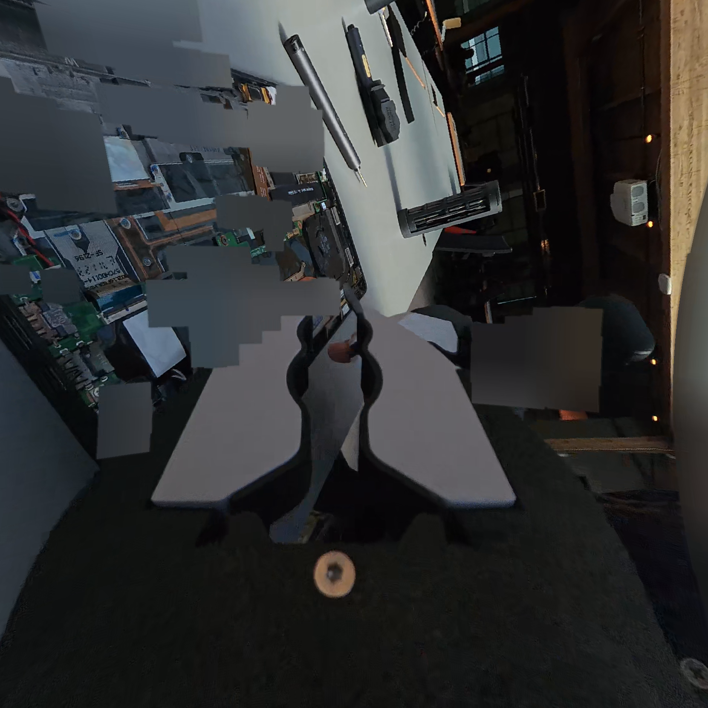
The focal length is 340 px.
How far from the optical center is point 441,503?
6.4 centimetres

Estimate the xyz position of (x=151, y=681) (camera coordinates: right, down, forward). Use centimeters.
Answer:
(-2.3, 3.8, 4.0)

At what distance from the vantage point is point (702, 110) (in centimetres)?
375.4

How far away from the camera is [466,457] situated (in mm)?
73

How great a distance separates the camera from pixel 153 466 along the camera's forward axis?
67mm

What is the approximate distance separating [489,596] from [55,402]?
14.7 cm

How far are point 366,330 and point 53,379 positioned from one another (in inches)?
4.40

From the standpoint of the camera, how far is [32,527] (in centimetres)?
11.5

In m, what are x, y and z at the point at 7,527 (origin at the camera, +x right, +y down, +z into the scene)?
(-0.113, 0.056, 0.109)

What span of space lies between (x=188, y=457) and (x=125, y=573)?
2.1cm

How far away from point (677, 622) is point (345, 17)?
81.1 centimetres

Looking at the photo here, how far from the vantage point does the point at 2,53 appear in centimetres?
11.3

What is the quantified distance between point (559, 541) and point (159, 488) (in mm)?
70

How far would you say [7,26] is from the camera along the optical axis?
0.378 feet

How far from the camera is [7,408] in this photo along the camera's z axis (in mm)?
112

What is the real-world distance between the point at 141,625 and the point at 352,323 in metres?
0.339

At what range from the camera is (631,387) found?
5.056m

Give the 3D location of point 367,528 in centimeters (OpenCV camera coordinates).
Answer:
(1.0, 14.1, 28.9)
